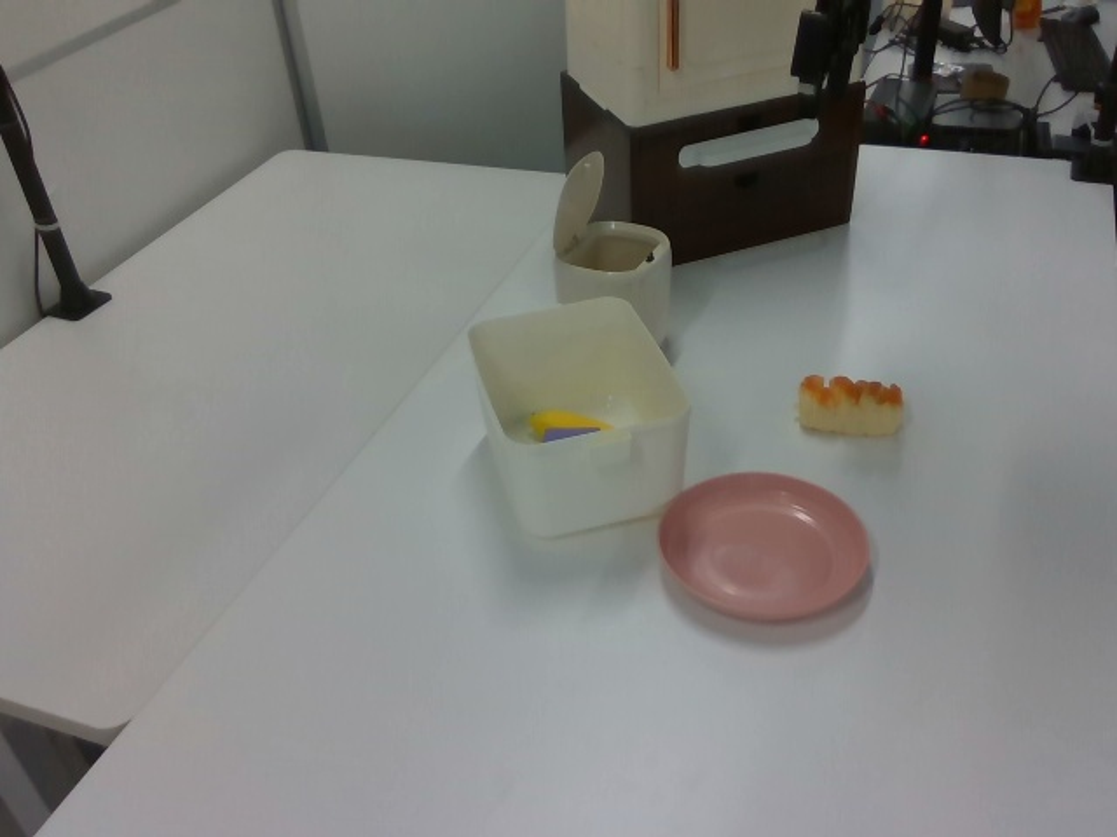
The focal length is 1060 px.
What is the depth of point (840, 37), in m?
1.02
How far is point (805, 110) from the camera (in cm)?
104.7
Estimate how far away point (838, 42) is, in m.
1.02
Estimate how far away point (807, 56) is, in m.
1.03
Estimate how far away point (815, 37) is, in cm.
99.2
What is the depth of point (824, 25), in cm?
98.5
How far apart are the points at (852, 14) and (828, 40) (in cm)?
4.2
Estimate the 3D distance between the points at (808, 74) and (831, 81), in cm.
12.5
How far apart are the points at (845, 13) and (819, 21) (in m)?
0.06
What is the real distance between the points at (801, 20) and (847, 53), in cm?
12.7
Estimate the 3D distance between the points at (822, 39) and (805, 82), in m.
0.05
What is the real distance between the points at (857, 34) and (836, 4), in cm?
7.1
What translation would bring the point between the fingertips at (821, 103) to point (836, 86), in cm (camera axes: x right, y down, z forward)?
2.3, -2.6, 2.7
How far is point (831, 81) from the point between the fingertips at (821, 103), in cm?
4.5
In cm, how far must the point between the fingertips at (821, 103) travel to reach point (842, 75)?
4.7
